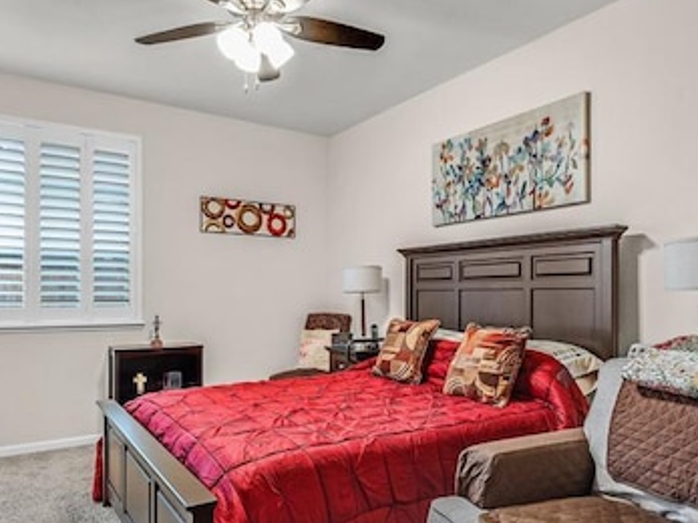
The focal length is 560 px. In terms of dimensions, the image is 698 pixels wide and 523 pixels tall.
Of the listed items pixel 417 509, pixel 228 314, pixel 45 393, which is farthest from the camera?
pixel 228 314

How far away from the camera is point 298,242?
5.42m

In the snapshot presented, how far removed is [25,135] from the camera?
4.13 metres

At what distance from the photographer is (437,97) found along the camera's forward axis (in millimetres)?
4393

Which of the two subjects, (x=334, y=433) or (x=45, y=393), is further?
(x=45, y=393)

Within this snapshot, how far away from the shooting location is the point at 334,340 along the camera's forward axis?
15.0 feet

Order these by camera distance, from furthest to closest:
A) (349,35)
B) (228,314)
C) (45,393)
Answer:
(228,314) → (45,393) → (349,35)

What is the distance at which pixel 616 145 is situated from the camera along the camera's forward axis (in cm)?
317

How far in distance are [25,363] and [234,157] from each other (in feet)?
7.85

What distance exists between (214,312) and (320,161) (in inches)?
72.9

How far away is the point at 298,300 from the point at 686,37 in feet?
12.0

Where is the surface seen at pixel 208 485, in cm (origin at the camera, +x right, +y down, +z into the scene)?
(-49, 78, 187)

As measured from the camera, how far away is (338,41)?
284 cm

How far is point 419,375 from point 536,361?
0.70 metres

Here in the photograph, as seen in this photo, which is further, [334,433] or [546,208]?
[546,208]

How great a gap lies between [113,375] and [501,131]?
3348 mm

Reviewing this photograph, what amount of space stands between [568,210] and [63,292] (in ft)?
12.0

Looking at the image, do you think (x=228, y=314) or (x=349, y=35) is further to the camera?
(x=228, y=314)

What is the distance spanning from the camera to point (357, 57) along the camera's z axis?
3.81 m

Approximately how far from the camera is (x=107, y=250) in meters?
4.44

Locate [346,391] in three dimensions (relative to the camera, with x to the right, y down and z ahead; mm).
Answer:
(-13, 719, 3018)

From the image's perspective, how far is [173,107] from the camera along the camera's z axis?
4.75m

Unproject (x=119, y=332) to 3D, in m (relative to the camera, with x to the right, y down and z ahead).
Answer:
(-1.85, 0.59, 4.43)
